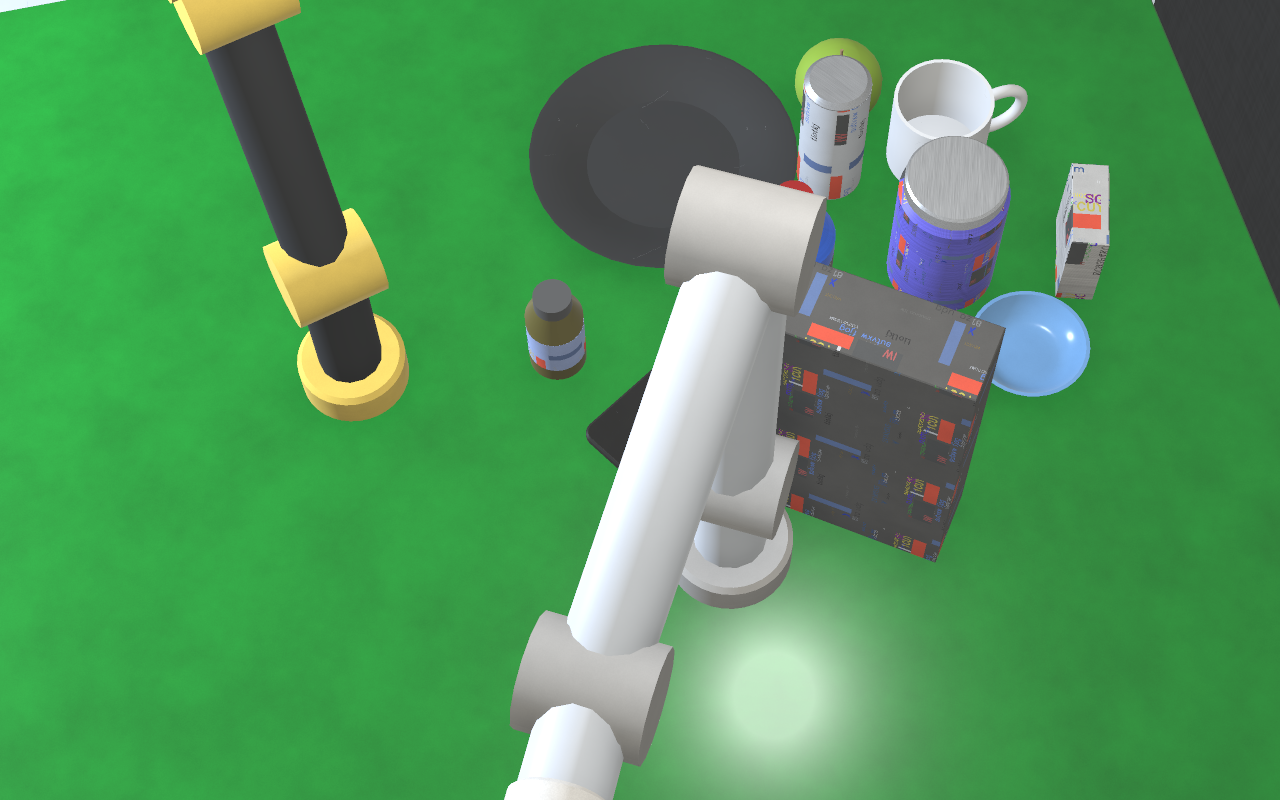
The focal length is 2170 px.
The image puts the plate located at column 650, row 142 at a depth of 1.82m.
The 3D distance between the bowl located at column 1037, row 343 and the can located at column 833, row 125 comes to 0.24m.
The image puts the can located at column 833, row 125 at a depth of 1.69m.
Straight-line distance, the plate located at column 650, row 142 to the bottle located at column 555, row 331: 0.24m.
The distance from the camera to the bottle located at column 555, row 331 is 1.66m.
